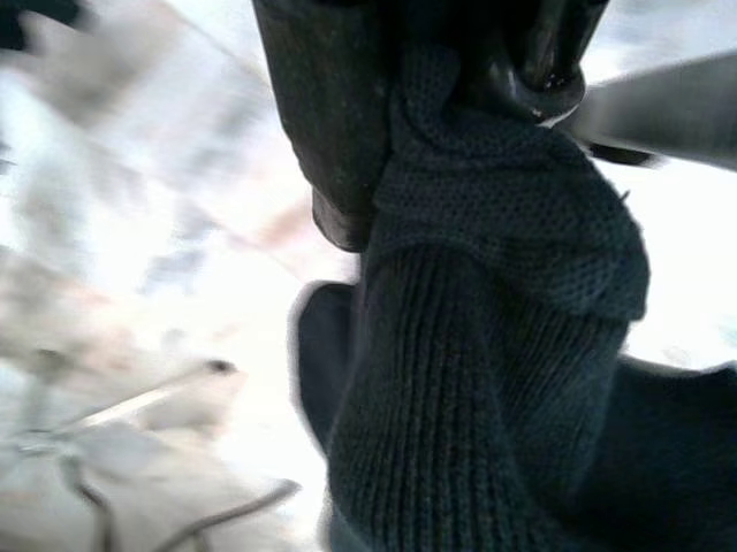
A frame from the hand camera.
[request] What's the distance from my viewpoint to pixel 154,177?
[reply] 0.895 metres
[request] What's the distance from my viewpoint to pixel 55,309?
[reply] 0.989 metres
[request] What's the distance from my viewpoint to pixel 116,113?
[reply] 0.872 metres
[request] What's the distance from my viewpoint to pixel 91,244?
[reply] 0.939 metres
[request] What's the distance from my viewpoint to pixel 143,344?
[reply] 0.996 metres
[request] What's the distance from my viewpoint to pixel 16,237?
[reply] 0.949 metres
